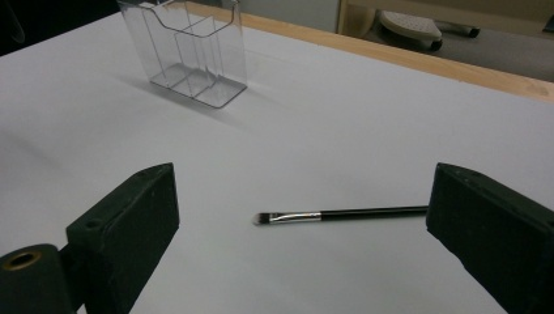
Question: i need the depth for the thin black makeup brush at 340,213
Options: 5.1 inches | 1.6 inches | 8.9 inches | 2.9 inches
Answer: 8.9 inches

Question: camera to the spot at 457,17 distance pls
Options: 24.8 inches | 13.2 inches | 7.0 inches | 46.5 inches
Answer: 46.5 inches

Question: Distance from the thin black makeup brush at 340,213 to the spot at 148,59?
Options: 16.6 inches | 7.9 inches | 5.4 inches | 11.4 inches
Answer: 11.4 inches

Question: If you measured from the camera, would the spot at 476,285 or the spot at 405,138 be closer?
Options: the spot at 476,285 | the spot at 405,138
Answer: the spot at 476,285

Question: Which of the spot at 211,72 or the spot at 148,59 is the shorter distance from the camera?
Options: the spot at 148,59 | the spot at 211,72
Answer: the spot at 211,72

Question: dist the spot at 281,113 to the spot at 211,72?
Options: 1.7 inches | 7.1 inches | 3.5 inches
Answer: 3.5 inches

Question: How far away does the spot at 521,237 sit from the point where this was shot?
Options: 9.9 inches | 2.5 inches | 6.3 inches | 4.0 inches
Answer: 2.5 inches

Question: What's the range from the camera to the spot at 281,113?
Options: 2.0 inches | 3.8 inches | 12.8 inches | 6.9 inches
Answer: 12.8 inches

